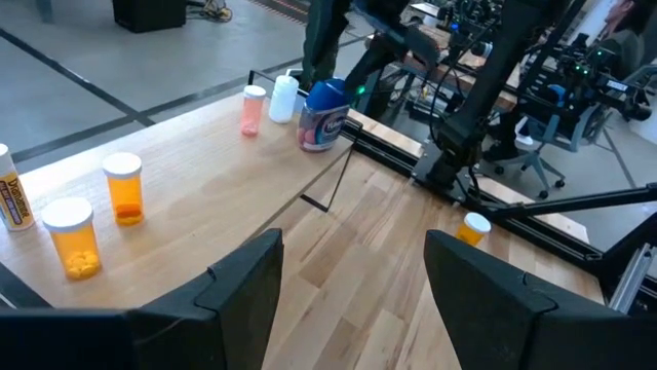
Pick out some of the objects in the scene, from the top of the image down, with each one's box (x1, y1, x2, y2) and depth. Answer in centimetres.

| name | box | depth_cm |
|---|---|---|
| white plastic bottle | [269, 75, 299, 123] | 47.9 |
| clear plastic container | [297, 78, 349, 152] | 41.7 |
| clear plastic container | [240, 85, 266, 137] | 41.3 |
| clear plastic container | [103, 153, 144, 226] | 26.1 |
| clear plastic container | [42, 197, 102, 280] | 21.0 |

